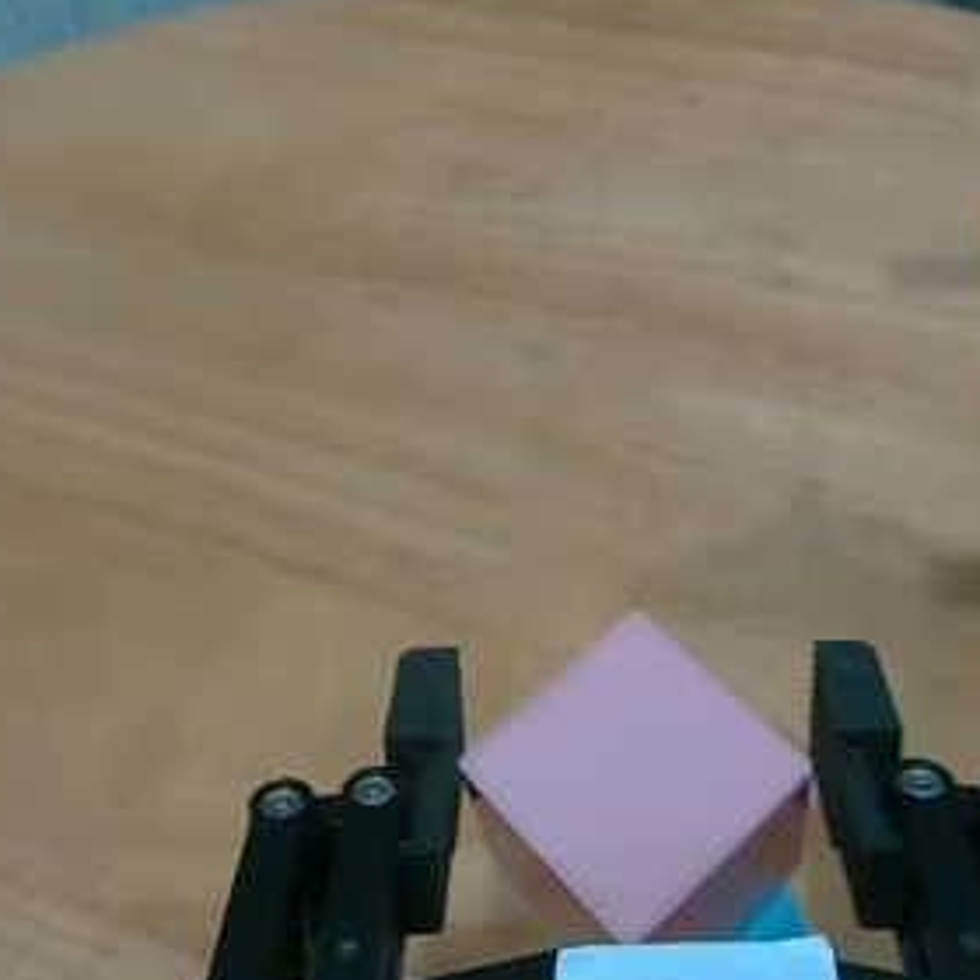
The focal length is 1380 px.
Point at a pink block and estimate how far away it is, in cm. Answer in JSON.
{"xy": [631, 775], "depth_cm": 15.2}
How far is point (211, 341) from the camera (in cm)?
33.9
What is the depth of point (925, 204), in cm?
34.5
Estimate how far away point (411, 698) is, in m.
0.159
